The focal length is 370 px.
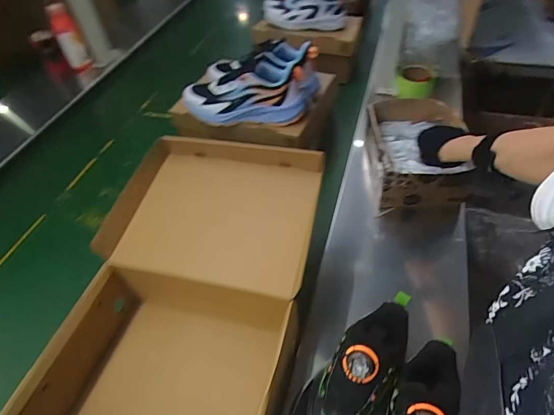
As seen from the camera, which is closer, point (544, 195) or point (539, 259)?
point (539, 259)

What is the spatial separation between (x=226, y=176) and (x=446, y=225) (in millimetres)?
443

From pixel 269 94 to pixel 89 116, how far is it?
0.736m

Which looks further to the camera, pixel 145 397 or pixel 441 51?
pixel 441 51

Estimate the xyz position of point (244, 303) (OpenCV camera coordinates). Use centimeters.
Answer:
(-5.6, 16.5, 63.5)

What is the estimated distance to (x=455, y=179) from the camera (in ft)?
2.133

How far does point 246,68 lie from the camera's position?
2.248 feet

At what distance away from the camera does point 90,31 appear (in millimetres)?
1119

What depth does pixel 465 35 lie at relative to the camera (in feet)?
3.705

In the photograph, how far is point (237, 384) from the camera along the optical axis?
59.0 cm

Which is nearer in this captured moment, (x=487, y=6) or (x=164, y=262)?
(x=164, y=262)

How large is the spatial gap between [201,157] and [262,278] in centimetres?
23.7

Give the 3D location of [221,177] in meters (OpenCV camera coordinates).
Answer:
(-0.096, -0.052, 0.638)

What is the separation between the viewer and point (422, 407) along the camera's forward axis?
38.2 cm

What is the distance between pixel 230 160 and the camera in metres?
0.652

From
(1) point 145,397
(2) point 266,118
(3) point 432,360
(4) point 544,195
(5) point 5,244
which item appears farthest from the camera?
(5) point 5,244

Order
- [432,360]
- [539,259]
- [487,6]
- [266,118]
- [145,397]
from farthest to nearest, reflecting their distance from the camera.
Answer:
[487,6], [266,118], [145,397], [432,360], [539,259]

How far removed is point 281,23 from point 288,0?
2.17 inches

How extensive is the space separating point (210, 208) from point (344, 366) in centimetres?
32.7

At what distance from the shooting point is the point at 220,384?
23.29 inches

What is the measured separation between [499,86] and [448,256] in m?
0.678

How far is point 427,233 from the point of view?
2.460 feet

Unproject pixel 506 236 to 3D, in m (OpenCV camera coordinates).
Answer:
(0.529, 0.066, 0.855)
